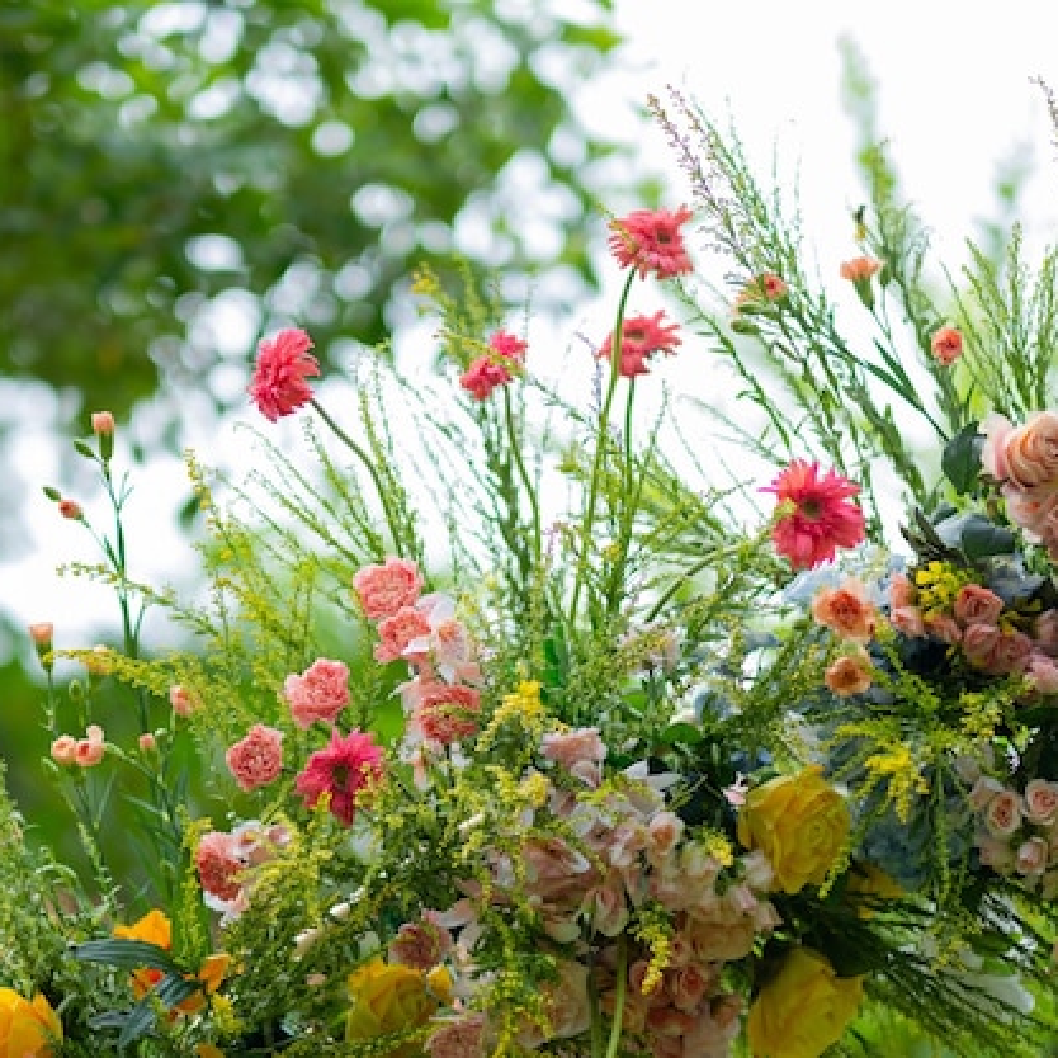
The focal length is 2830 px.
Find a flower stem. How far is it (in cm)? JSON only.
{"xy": [600, 450], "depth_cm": 218.7}
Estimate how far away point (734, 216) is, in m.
2.242
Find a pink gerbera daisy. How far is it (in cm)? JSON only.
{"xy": [815, 513], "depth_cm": 203.6}
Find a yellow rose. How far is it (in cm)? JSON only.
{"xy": [795, 828], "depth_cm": 204.6}
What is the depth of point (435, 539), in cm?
234.7
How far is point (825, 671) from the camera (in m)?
2.037
